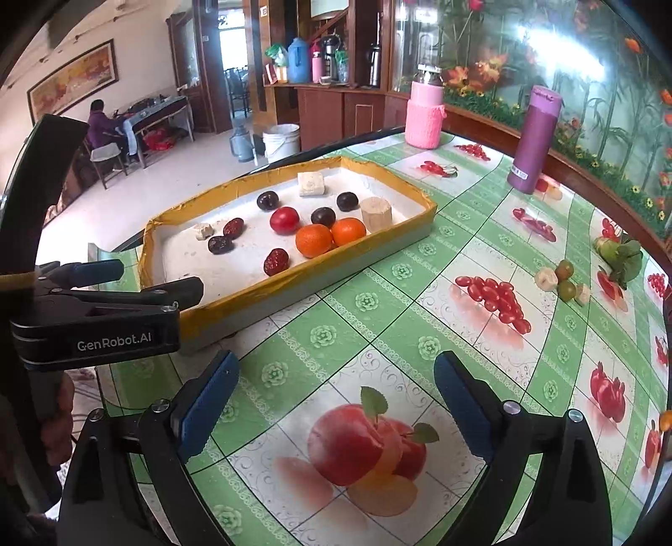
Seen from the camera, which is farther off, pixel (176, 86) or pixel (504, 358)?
Pixel (176, 86)

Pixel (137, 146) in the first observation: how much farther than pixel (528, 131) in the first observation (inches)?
75 inches

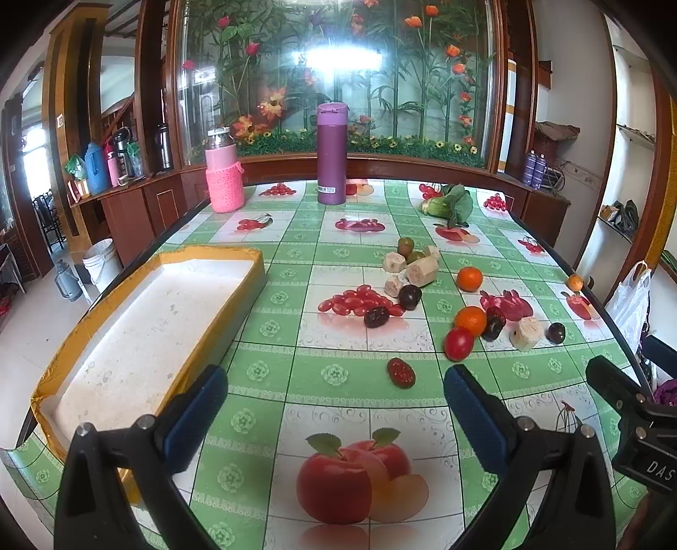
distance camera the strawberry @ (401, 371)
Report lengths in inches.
8 inches

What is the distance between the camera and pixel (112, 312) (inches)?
9 inches

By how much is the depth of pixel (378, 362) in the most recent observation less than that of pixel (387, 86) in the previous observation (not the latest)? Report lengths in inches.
36 inches

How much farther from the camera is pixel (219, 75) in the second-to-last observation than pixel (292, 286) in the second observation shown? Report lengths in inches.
83 inches

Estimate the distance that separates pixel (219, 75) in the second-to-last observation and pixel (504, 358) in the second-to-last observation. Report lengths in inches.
159 inches

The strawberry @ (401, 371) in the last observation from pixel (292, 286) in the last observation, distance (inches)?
7 inches

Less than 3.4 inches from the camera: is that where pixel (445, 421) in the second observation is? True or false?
False

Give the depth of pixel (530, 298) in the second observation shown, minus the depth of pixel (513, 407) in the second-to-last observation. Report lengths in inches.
9 inches

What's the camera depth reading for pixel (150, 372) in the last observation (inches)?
8 inches

